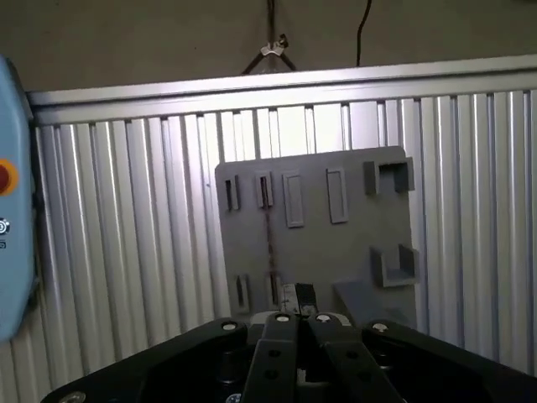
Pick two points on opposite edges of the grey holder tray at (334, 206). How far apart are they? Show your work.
Real size ≈ 20.3 cm
Edges: (224, 246), (410, 235)
Size in pixels = √((410 - 224)² + (246 - 235)²) = 186 px
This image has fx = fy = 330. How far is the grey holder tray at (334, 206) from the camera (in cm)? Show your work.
Depth = focal length × real size / size in pixels = 330 × 20.3 / 186 = 36.0 cm
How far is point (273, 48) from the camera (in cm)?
91.4
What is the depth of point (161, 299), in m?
0.372
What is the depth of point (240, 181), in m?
0.353
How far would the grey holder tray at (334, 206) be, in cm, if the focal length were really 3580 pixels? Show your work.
Depth = focal length × real size / size in pixels = 3580 × 20.3 / 186 = 390.7 cm
